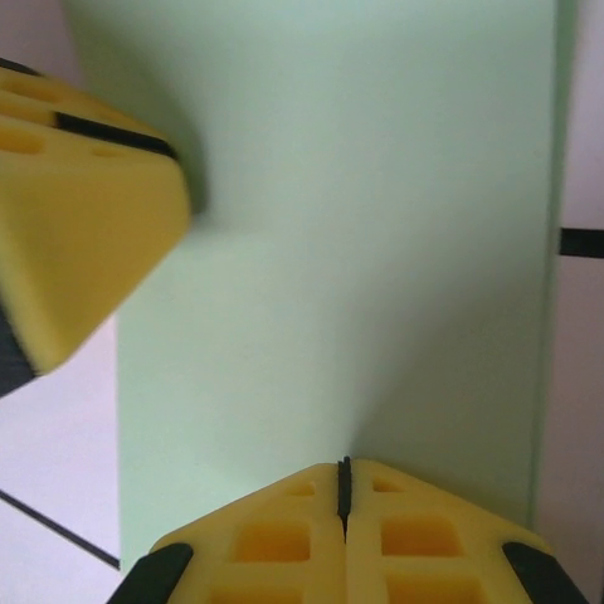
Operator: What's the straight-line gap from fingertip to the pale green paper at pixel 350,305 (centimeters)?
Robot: 3.5 centimeters.
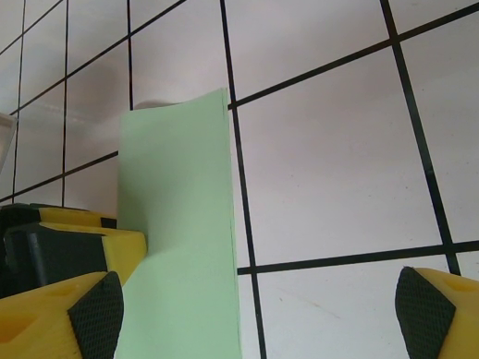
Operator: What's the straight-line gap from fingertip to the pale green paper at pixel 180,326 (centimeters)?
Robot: 15.9 centimeters.
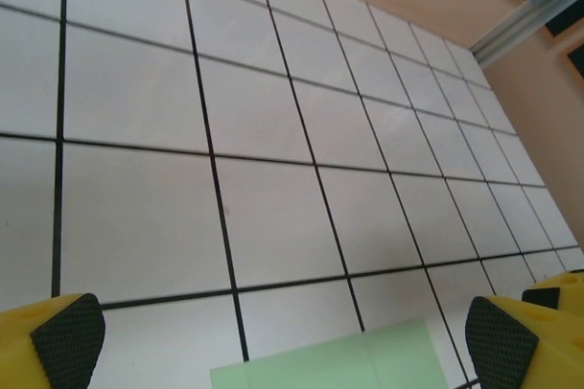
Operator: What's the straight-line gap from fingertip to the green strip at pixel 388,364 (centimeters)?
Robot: 22.7 centimeters.
